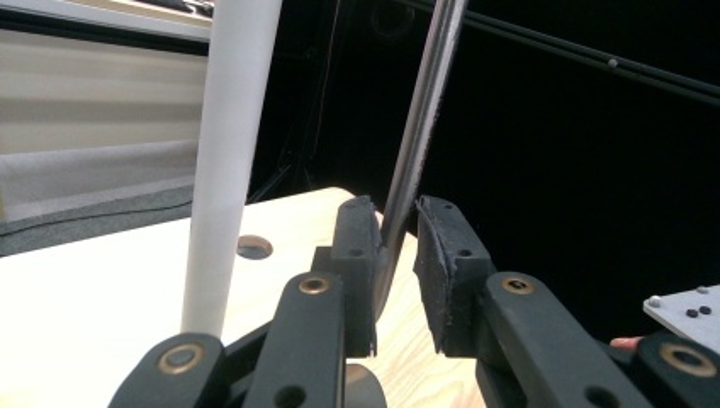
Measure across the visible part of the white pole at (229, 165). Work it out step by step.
Real size ~ 1.7 cm
Endpoints: (198, 159), (249, 169)
Size in the image = sqrt((249 - 198)**2 + (169 - 159)**2) = 52 px
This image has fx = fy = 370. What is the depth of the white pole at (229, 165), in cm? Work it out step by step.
Depth = focal length * real size / size in the image = 370 * 1.7 / 52 = 12.1 cm
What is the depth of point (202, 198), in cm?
13.2
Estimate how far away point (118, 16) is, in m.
1.096
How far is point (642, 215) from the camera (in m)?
0.956
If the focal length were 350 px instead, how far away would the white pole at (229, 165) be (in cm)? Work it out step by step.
Depth = focal length * real size / size in the image = 350 * 1.7 / 52 = 11.4 cm
